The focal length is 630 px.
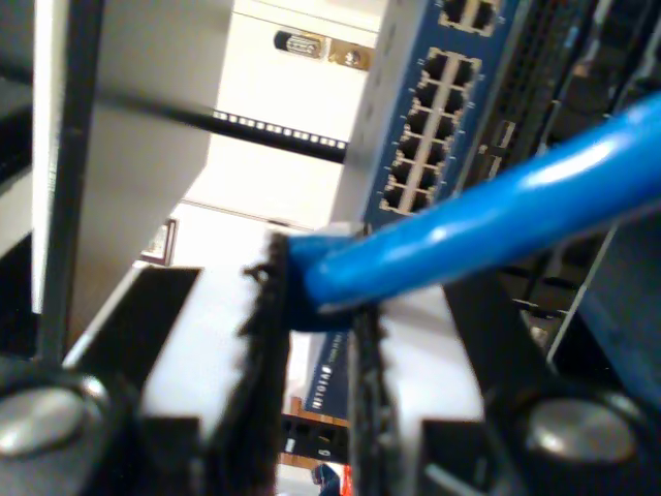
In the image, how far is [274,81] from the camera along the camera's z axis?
232.7 cm

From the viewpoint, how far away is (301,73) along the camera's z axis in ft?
7.573

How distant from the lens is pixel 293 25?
2265 millimetres

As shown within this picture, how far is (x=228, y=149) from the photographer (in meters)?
2.445

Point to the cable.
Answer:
[486, 221]

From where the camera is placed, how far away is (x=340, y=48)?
2268 mm

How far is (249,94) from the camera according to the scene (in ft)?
7.717

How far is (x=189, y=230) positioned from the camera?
255.6cm

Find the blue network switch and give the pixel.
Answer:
(445,113)
